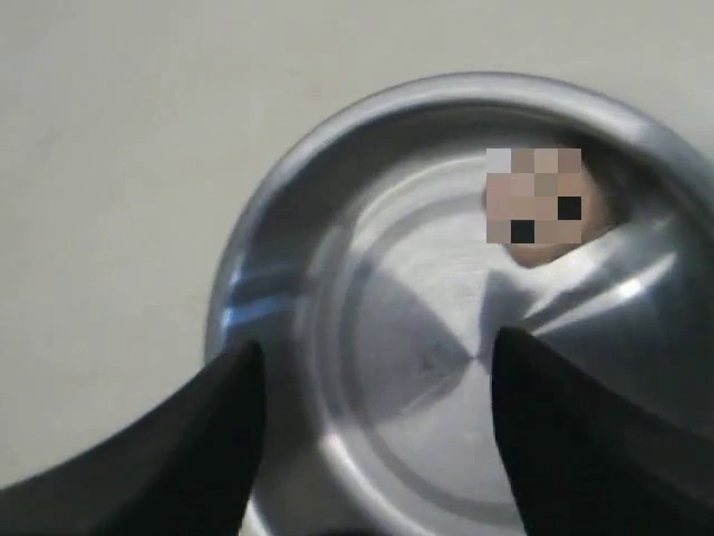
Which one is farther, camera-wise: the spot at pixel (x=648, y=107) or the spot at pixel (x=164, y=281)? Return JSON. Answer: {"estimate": "spot at pixel (x=164, y=281)"}
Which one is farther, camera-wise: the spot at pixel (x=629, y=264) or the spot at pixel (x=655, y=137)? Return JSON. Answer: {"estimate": "spot at pixel (x=629, y=264)"}
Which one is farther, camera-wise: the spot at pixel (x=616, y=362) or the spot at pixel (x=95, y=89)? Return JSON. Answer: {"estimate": "spot at pixel (x=95, y=89)"}
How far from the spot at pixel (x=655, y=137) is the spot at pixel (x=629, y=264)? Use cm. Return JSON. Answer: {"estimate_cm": 4.8}
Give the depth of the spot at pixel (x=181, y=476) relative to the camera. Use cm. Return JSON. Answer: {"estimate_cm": 7.1}
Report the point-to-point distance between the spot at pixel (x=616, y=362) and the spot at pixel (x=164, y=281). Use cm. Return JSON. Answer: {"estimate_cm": 20.5}
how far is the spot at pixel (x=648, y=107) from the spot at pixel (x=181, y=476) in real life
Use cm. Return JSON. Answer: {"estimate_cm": 16.5}
